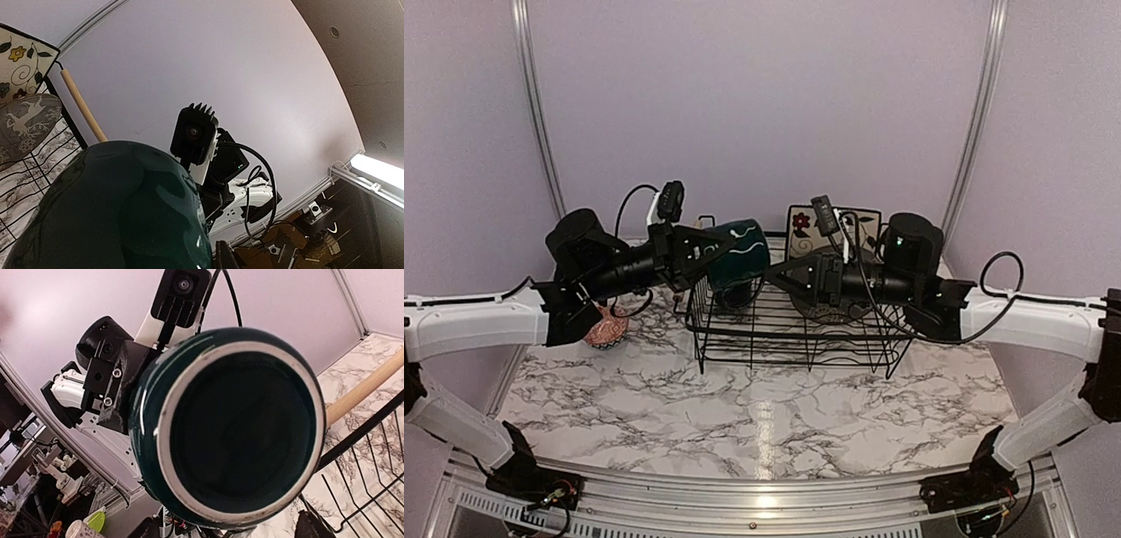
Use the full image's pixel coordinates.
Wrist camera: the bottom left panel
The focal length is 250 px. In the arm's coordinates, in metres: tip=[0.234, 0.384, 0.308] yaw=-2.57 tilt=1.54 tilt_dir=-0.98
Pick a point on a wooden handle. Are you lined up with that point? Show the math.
Wooden handle: at (379, 378)
Spot straight below the gripper: (225, 528)
Offset right in the image ≈ 0.155 m
Offset up in the image ≈ 0.176 m
Image right, in the arm's axes = (cos(yaw), sin(yaw)) = (cos(-2.57), sin(-2.57)) = (-0.841, -0.541)
Image up, in the arm's axes = (-sin(yaw), cos(yaw)) = (0.541, -0.841)
Move = offset right × image right + offset up × image up = 0.155 × (-0.841, -0.541) + 0.176 × (0.541, -0.841) = (-0.035, -0.232) m
Goal = tip + move = (0.234, 0.384) + (-0.035, -0.232) = (0.199, 0.152) m
Length of the move = √((-0.035)² + (-0.232)²) = 0.235 m
Lined up (within 0.02 m)? 0.235 ≥ 0.02, so no
